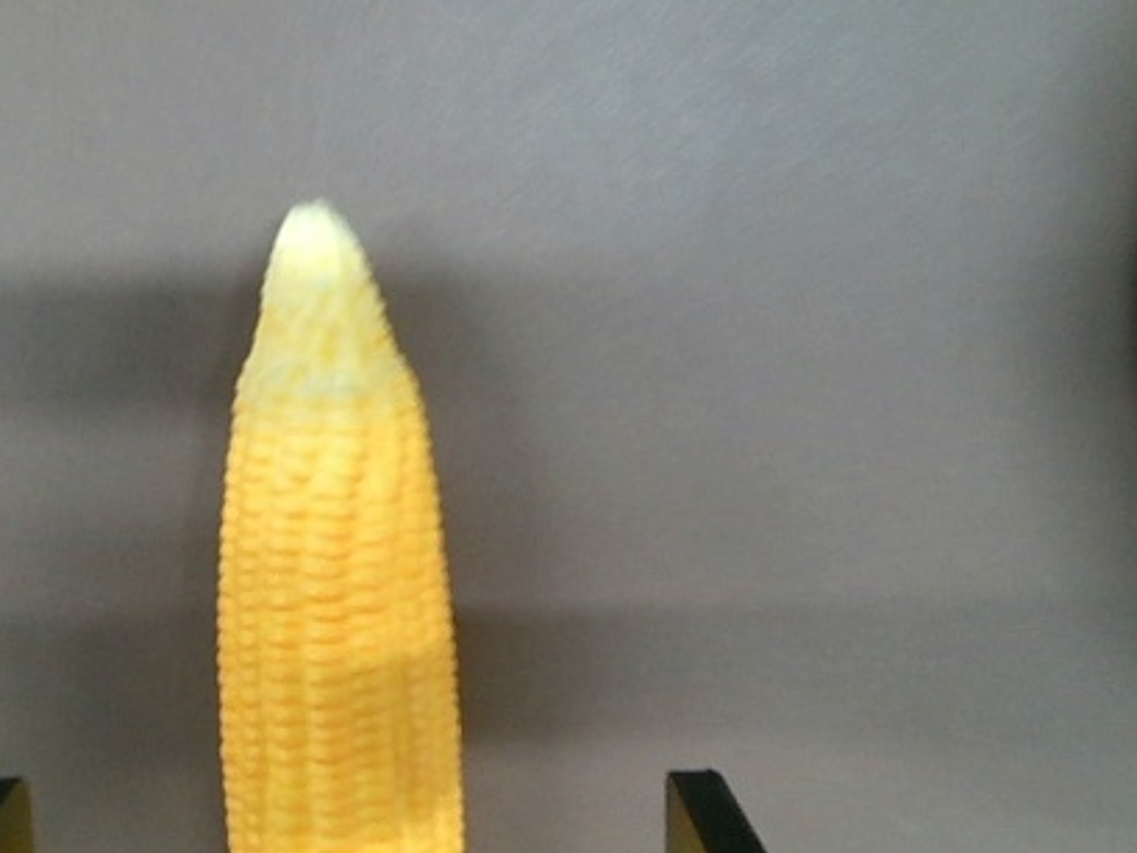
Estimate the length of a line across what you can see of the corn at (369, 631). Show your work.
True size ≈ 4.3 cm
Edges: (221, 638), (451, 628)
Apparent size = sqrt((451 - 221)^2 + (638 - 628)^2) = 230 px
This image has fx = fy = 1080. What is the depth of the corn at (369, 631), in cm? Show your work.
Depth = focal length * true size / apparent size = 1080 * 4.3 / 230 = 20.2 cm
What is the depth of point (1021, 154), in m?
0.22
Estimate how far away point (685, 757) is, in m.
0.24
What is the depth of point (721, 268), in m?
0.22
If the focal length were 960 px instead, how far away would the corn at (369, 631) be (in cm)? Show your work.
Depth = focal length * true size / apparent size = 960 * 4.3 / 230 = 17.9 cm
